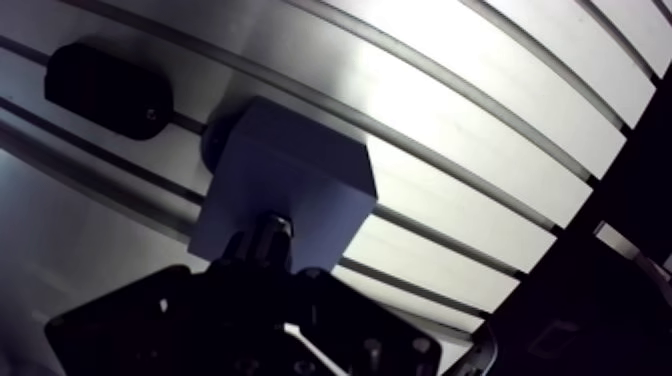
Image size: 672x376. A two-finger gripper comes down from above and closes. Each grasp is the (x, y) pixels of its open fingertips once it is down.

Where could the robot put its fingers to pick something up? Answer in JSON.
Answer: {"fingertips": [[97, 130], [121, 41]]}

